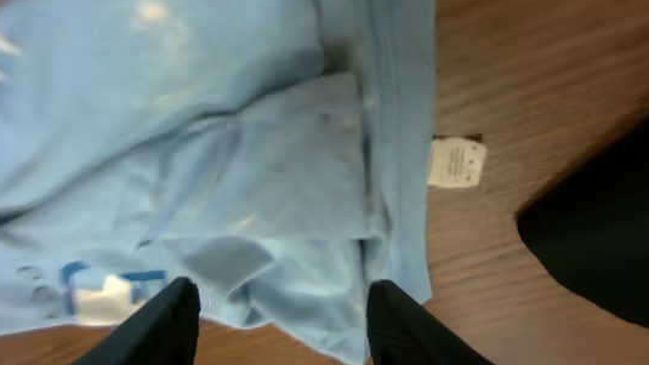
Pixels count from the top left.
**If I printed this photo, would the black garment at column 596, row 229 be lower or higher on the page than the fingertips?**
In the photo, the black garment at column 596, row 229 appears higher than the fingertips.

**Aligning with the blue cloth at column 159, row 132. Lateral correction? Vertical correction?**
I'd say 5.7cm to the left and 0.5cm up.

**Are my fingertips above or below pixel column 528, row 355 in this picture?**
The fingertips appear above pixel column 528, row 355 in the picture.

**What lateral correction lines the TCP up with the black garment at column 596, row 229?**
It comes to 14.0cm to the right.

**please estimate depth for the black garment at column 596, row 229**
17.3cm.

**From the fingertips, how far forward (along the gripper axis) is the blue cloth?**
Around 9.9cm to go.

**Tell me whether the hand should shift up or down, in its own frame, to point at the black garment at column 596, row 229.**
It's down.

